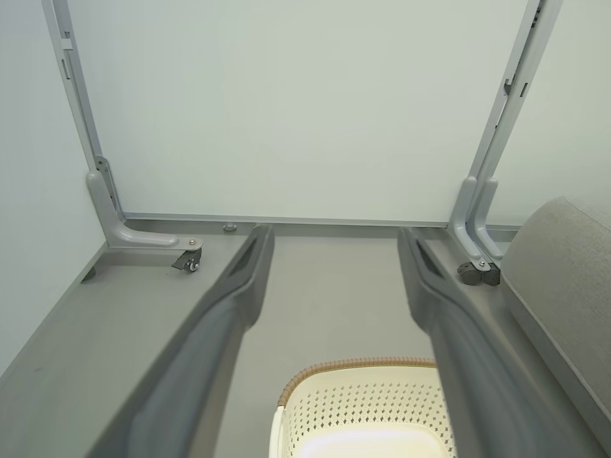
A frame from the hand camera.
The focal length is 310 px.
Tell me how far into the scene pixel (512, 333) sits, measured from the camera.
0.683 m

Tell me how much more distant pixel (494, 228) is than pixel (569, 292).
0.441 m

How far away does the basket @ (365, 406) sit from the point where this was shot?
0.490 m

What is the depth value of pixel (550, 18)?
0.627 m

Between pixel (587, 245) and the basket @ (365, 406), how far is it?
0.461 m

